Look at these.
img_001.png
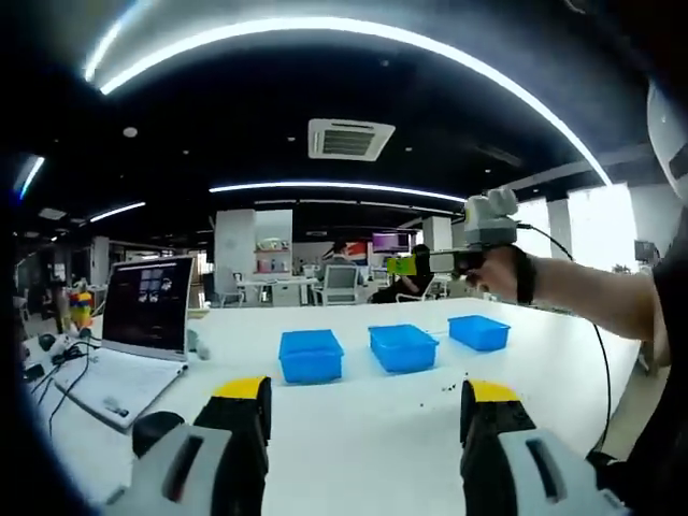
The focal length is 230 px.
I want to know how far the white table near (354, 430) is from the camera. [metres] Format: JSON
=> {"answer_m": 0.24}
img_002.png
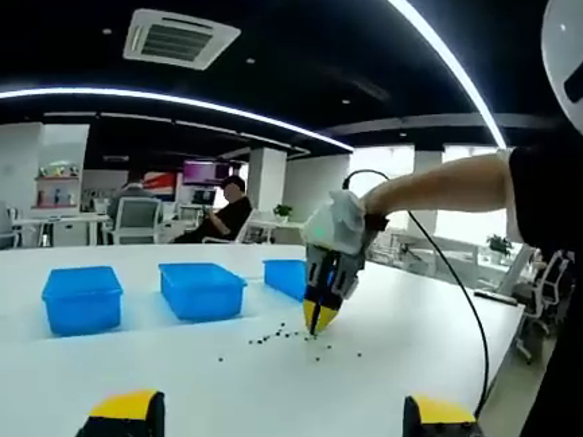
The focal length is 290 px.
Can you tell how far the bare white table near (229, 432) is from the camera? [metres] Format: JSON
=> {"answer_m": 0.17}
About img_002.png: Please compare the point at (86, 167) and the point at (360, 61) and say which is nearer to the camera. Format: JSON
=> {"answer": "point at (360, 61)"}
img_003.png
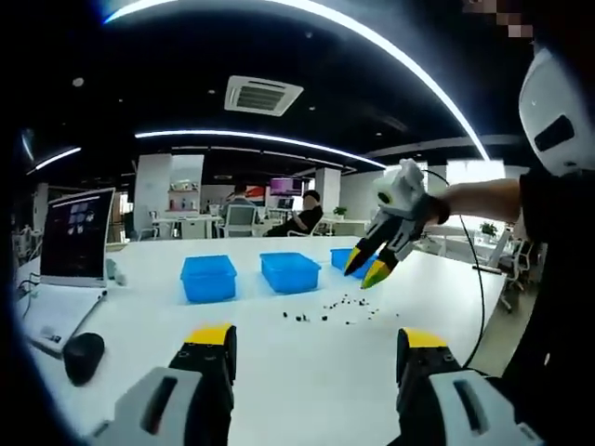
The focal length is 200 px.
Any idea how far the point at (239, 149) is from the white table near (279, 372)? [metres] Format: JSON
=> {"answer_m": 4.89}
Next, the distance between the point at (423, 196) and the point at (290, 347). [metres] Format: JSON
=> {"answer_m": 0.29}
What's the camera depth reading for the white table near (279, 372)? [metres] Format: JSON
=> {"answer_m": 0.19}
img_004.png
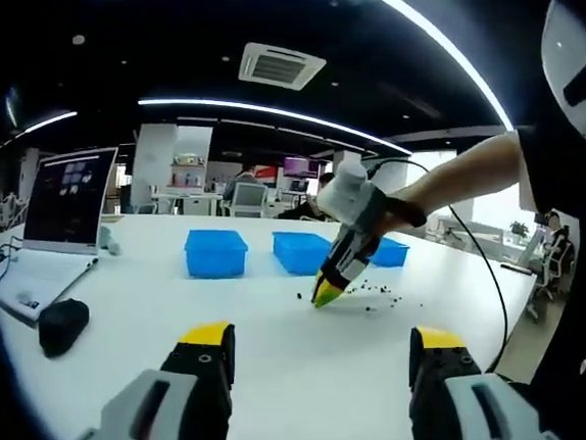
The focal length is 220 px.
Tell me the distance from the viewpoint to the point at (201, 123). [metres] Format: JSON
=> {"answer_m": 4.37}
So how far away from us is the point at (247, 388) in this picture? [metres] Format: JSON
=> {"answer_m": 0.14}
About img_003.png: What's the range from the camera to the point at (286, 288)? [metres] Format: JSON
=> {"answer_m": 0.43}
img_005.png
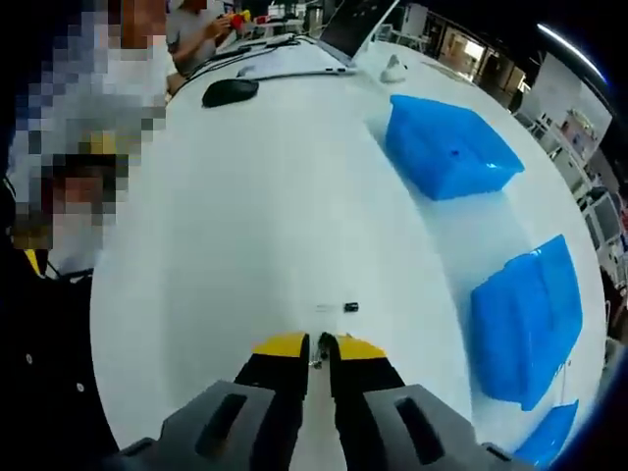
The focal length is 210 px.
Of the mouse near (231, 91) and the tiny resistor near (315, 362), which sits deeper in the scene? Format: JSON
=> {"answer": "mouse"}
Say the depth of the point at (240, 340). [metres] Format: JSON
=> {"answer_m": 0.12}
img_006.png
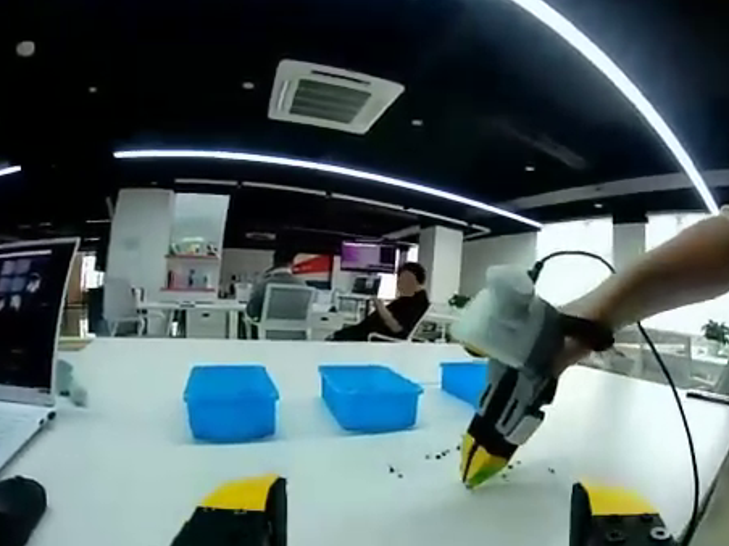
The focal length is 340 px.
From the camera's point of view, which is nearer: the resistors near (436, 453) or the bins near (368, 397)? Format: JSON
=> {"answer": "resistors"}
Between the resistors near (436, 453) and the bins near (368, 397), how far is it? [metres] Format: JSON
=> {"answer_m": 0.12}
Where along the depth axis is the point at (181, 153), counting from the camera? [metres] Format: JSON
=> {"answer_m": 3.44}
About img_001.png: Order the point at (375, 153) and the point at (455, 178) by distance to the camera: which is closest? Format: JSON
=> {"answer": "point at (375, 153)"}
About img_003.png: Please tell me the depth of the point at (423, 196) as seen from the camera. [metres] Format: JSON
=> {"answer_m": 0.25}
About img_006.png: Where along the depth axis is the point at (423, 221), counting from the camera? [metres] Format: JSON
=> {"answer_m": 5.32}
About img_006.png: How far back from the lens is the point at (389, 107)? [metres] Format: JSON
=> {"answer_m": 2.70}
